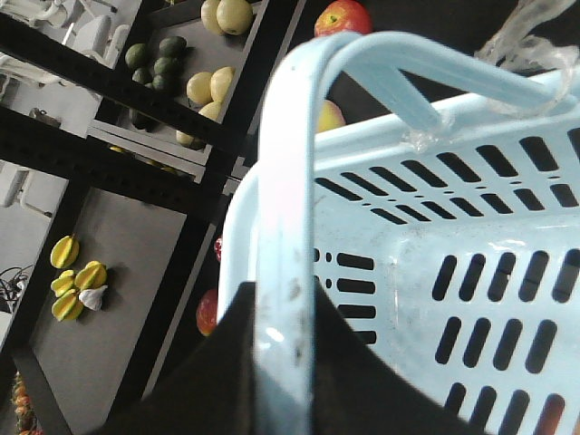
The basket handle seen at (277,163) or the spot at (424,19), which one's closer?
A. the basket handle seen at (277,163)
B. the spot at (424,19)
A
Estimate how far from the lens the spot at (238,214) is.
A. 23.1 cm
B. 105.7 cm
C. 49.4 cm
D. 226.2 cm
A
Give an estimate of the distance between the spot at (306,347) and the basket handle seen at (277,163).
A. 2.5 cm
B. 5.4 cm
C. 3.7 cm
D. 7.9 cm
C
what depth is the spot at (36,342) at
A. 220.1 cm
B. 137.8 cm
B
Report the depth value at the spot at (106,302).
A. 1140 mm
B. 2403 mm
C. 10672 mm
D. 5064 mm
A
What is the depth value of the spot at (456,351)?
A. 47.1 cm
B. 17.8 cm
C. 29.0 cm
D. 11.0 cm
C
